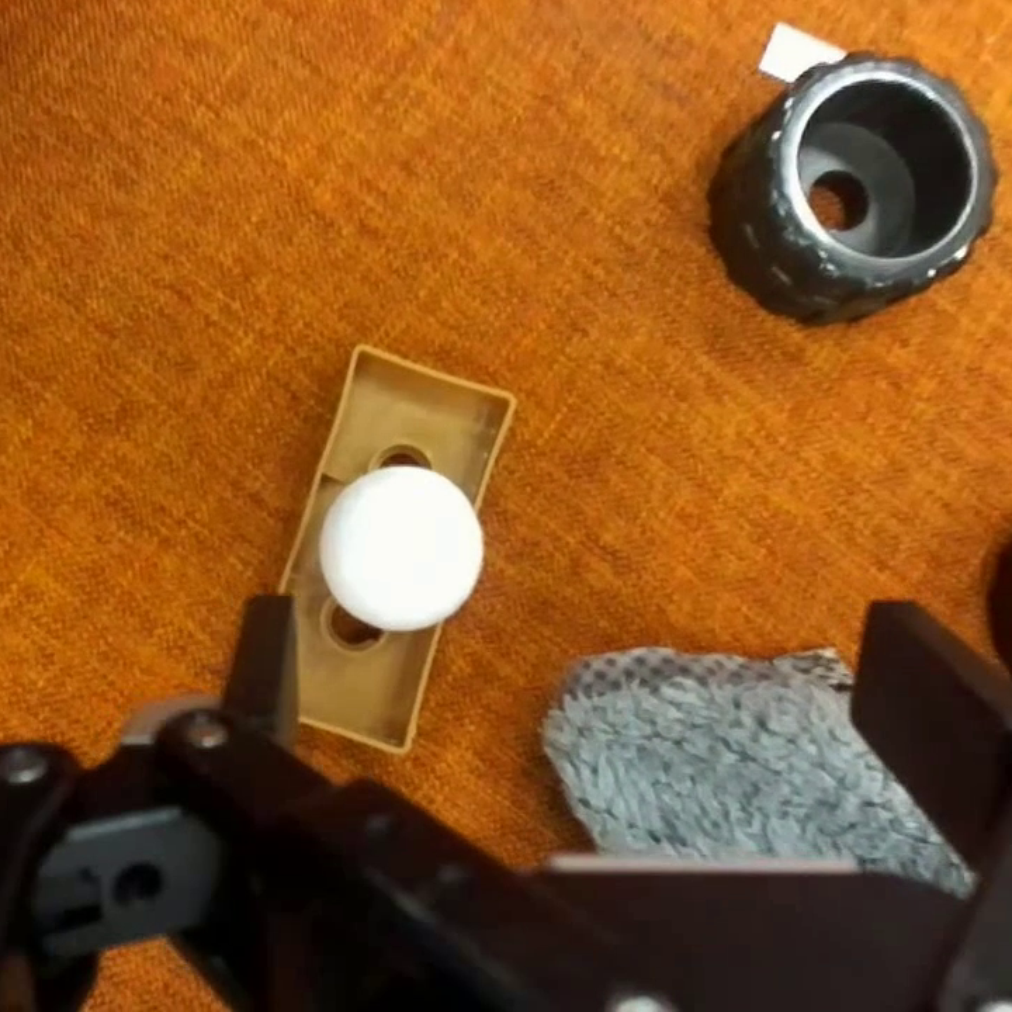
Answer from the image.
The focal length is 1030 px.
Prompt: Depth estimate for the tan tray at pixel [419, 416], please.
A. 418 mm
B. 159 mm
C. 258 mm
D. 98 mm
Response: C

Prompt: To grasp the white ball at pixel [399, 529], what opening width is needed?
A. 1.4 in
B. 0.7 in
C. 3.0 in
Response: A

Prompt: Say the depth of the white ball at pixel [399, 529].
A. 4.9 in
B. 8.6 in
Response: B

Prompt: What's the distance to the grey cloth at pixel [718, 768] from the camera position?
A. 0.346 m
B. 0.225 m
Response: B

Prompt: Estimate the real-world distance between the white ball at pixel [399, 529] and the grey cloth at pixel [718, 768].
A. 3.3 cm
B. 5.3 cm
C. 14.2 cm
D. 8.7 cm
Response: D

